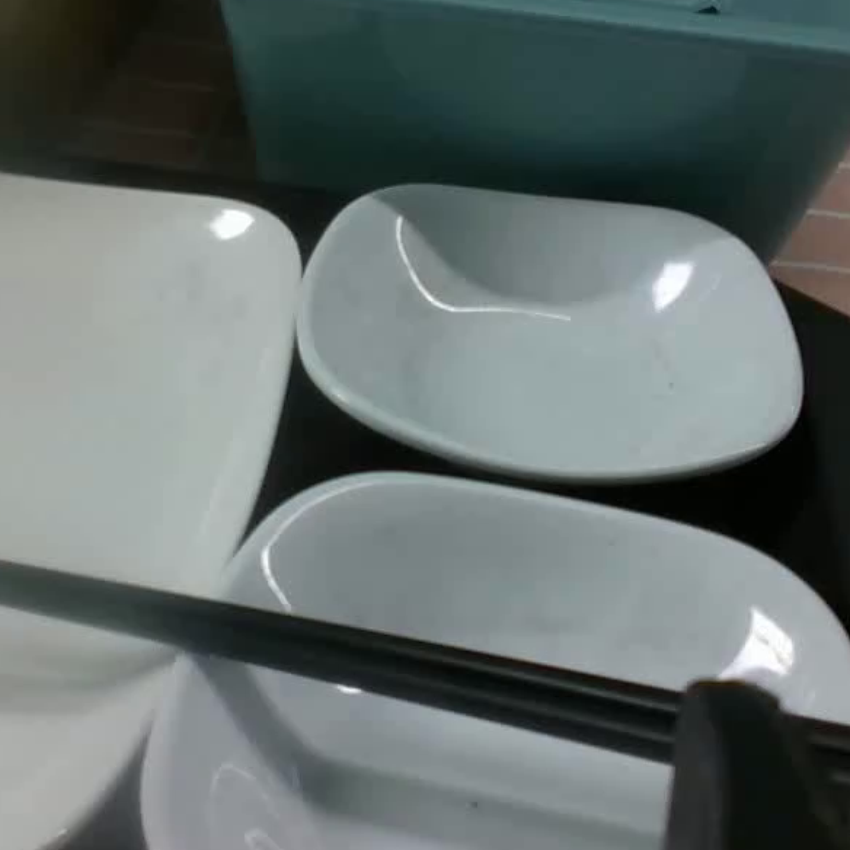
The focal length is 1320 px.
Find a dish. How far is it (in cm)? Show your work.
Position in the image: (546, 335)
Endpoints: (299, 312), (799, 364)
Size in pixels = sqrt((799 - 299)**2 + (364 - 312)**2) = 503 px
Actual size ~ 13.4 cm
Depth = focal length * actual size / size in pixels = 1320 * 13.4 / 503 = 35.2 cm
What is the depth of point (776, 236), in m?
0.42
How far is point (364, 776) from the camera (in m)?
0.26
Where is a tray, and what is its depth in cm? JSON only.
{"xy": [831, 502], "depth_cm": 31.7}
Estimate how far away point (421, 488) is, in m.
0.30
